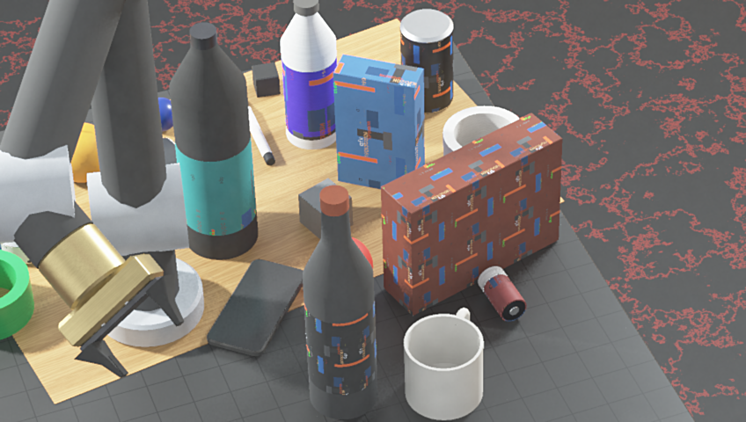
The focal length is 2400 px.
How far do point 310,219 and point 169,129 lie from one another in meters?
0.269

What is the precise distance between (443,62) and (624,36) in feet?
4.882

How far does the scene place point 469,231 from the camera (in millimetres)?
2740

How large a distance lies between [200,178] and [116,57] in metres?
0.281

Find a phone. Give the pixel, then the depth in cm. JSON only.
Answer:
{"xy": [256, 308], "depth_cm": 277.1}

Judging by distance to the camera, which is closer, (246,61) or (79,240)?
(79,240)

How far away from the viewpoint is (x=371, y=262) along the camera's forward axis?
277.2 centimetres

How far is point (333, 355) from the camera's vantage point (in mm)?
2583

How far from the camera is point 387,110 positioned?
9.315 ft

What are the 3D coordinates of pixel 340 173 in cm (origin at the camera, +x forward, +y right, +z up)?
(293.3, -4.0, 4.6)

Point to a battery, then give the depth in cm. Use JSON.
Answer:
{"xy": [502, 294], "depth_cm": 274.6}

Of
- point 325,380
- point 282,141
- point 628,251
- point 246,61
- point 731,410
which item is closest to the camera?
point 325,380

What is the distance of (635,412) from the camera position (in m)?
2.648

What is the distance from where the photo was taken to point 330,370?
8.533 feet

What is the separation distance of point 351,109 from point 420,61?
0.158 m

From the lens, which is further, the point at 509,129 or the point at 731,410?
the point at 731,410

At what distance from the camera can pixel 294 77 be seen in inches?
114.84

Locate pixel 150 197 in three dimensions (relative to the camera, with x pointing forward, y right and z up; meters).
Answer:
(2.630, -0.244, 0.015)

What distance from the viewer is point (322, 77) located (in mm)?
2916
